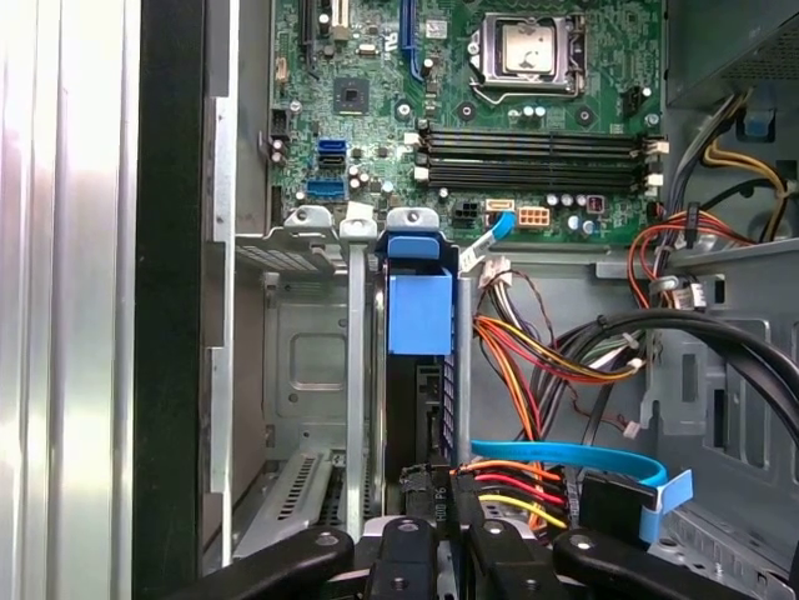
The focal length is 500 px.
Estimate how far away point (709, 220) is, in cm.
27.0
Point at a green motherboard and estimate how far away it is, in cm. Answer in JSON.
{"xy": [372, 75], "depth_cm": 30.2}
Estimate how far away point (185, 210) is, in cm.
14.3
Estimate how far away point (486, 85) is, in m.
0.302
